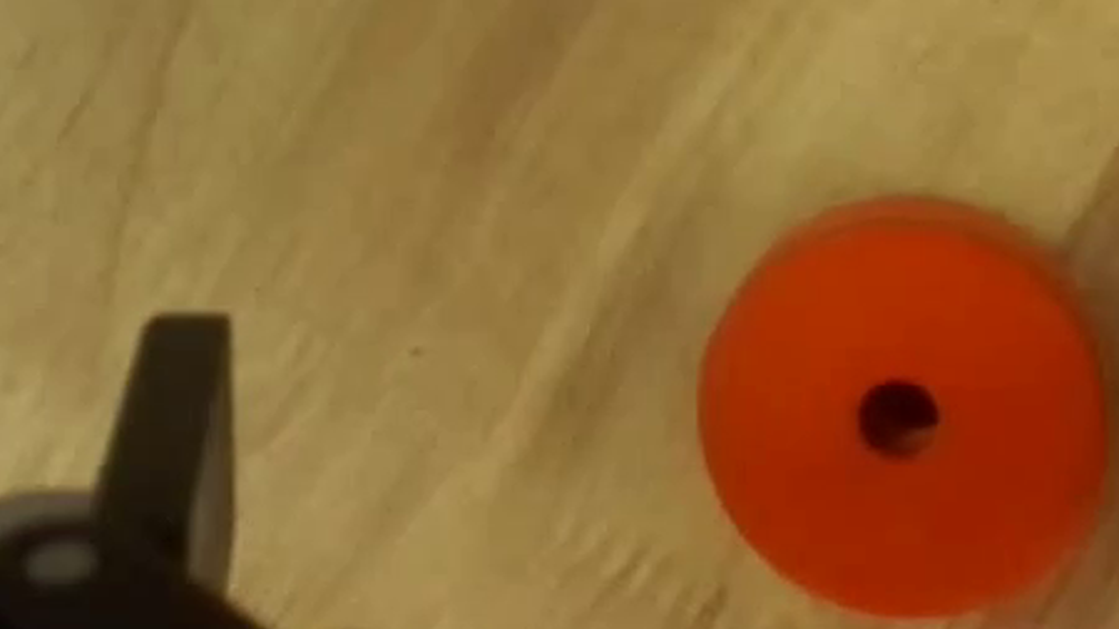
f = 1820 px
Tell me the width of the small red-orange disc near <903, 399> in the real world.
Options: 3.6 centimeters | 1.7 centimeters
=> 3.6 centimeters
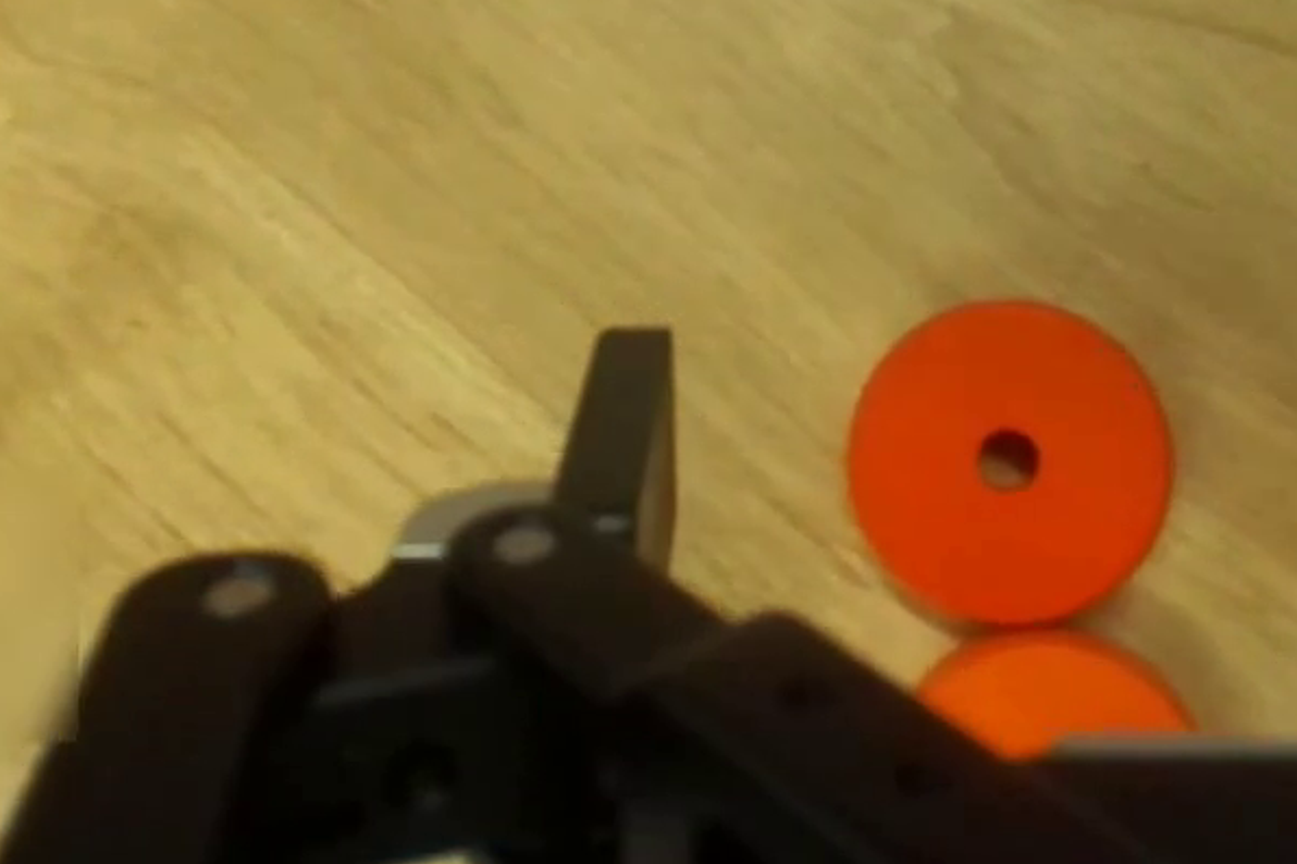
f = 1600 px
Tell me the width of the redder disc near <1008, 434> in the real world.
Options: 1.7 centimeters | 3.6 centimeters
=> 3.6 centimeters
